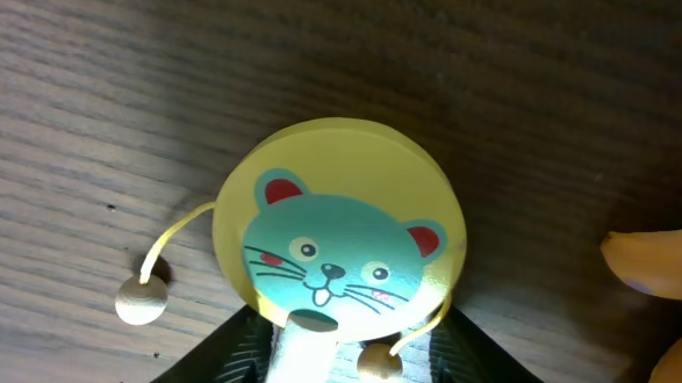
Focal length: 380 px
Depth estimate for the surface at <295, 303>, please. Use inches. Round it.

3 in

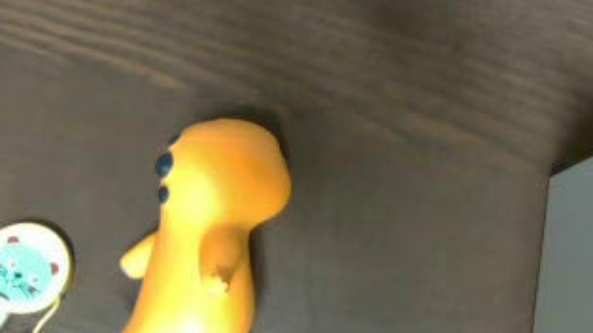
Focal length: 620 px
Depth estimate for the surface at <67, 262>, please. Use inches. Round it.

14 in

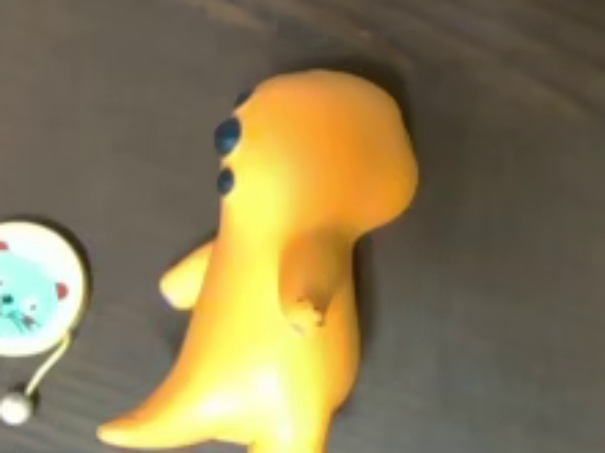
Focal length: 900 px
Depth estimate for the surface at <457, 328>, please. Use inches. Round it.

14 in

